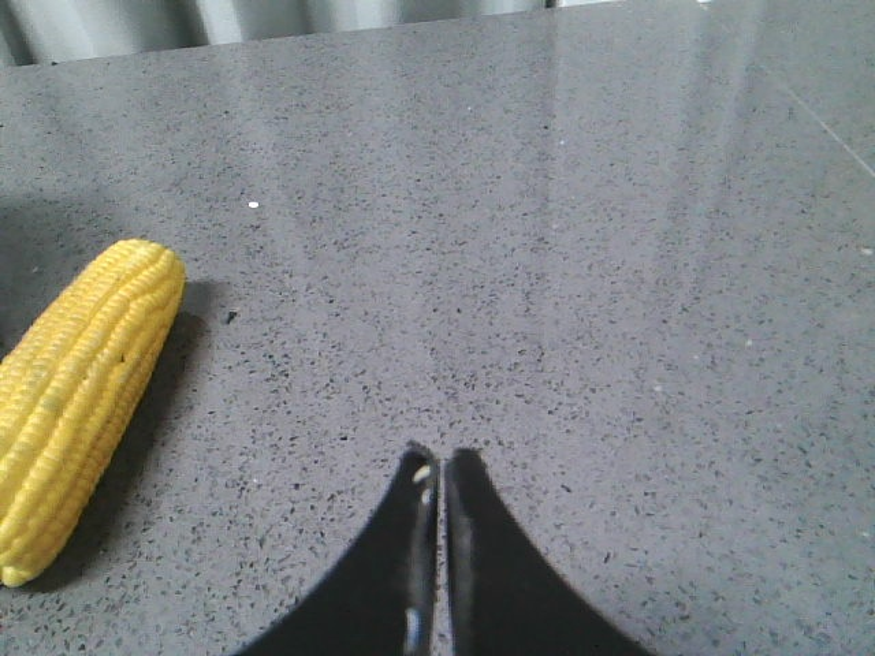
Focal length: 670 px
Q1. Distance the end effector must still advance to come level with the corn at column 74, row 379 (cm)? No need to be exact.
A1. 12 cm

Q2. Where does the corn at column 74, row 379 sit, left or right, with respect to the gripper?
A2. left

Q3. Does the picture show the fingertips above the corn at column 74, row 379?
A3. no

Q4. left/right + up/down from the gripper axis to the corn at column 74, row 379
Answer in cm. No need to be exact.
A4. left 13 cm, down 4 cm

